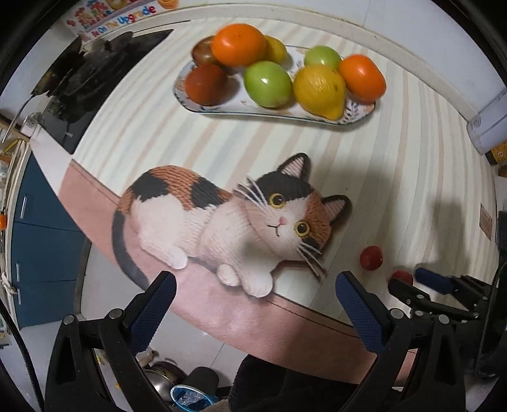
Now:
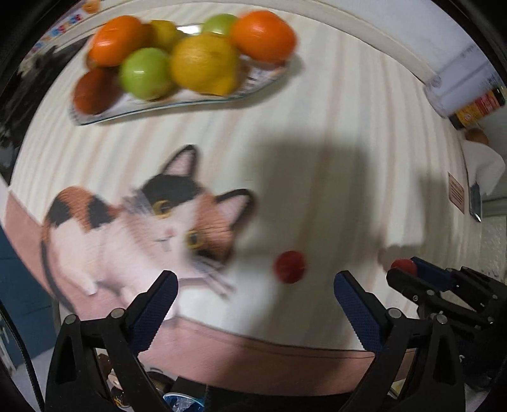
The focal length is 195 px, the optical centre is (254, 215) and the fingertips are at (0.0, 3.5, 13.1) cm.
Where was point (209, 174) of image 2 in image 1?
[316, 179]
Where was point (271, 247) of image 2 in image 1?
[357, 242]
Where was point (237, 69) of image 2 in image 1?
[344, 101]
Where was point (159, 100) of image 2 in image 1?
[274, 110]
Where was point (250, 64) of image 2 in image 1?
[345, 95]
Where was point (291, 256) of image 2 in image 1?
[374, 250]
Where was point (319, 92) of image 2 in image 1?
[393, 127]
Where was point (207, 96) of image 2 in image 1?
[318, 116]
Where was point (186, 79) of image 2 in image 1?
[310, 101]
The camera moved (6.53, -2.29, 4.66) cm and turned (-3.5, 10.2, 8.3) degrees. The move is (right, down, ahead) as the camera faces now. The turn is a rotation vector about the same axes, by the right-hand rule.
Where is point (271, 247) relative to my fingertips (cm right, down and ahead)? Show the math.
Same point in image 1: (357, 242)
Lens distortion: too large to triangulate
Depth by eye ≈ 16.4 cm
Right of the camera = (x - centre x) * depth / focal length = (271 - 254) * 16.4 / 195 = 1.4 cm
Down from the camera = (y - centre y) * depth / focal length = (247 - 215) * 16.4 / 195 = 2.7 cm
From the fingertips = (right, down, depth) - fingertips = (1.4, 2.7, 16.4) - (0.0, 3.5, 13.1) = (1.4, -0.8, 3.3) cm
Is that point where the fingertips would close? no
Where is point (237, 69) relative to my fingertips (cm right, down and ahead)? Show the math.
Same point in image 1: (344, 101)
Lens distortion: too large to triangulate
Depth by eye ≈ 13.6 cm
Right of the camera ≈ -1.5 cm
Down from the camera ≈ -12.8 cm
From the fingertips = (right, down, depth) - fingertips = (-1.5, -12.8, 13.6) - (0.0, 3.5, 13.1) = (-1.5, -16.3, 0.5) cm
Is that point where the fingertips would close? no
